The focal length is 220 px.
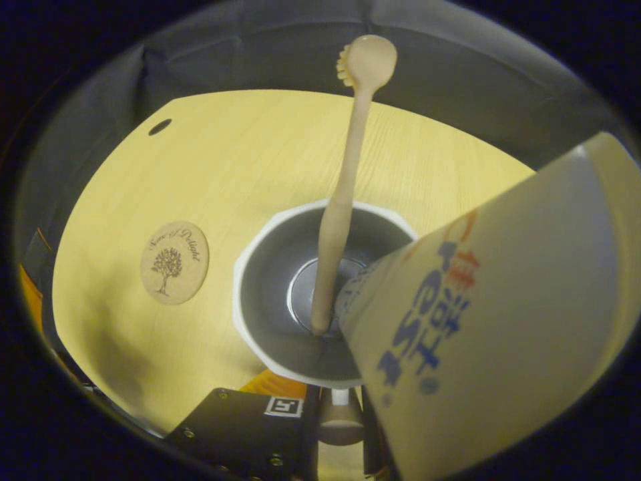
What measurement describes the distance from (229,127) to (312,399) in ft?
1.16

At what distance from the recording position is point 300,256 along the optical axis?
0.13 m

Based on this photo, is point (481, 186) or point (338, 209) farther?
point (481, 186)

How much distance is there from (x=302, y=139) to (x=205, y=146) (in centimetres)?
13.8

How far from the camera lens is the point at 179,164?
0.762 ft

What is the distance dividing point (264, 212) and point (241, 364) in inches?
6.36

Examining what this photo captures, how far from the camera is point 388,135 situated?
24.5 centimetres

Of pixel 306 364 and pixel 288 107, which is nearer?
pixel 306 364

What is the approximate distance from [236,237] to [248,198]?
4.9cm

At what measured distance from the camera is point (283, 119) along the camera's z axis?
0.26m

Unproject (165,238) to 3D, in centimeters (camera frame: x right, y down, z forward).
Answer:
(-17.0, -0.3, 19.0)

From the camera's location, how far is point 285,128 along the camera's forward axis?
250 millimetres

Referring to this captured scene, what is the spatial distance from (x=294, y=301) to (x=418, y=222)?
0.15 meters

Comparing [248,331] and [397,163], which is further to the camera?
[397,163]

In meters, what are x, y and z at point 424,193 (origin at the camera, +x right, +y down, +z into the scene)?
(0.113, -0.060, 0.210)

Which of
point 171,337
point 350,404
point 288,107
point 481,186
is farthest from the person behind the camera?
point 288,107

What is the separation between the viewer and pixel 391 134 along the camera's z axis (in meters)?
0.25

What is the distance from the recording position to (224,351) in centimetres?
15.3

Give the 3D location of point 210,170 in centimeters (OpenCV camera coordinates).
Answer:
(-13.6, -9.7, 22.5)

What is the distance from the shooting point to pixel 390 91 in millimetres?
290

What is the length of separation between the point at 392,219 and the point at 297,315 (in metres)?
0.10

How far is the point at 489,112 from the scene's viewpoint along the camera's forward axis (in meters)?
0.22

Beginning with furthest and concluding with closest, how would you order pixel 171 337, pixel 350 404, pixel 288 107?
pixel 288 107 → pixel 171 337 → pixel 350 404
